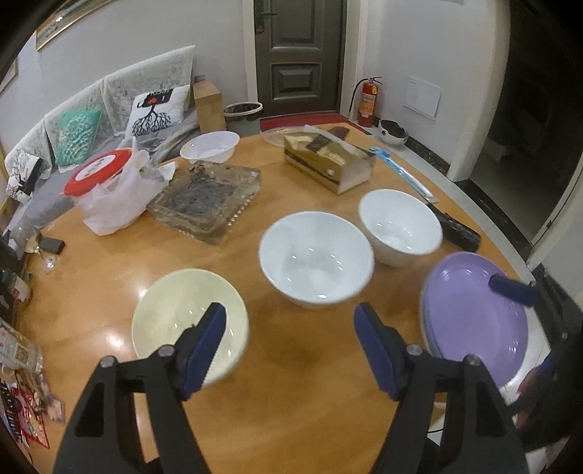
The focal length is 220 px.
- the surface at (283, 78) camera range: 1554 millimeters
- more distant: the surface at (373, 88) or the surface at (137, 308): The surface at (373, 88)
- measured distance the surface at (283, 78) to the surface at (113, 253): 1968 millimeters
- depth to the surface at (399, 344): 77 millimeters
- the surface at (367, 176) depth value: 401 millimeters
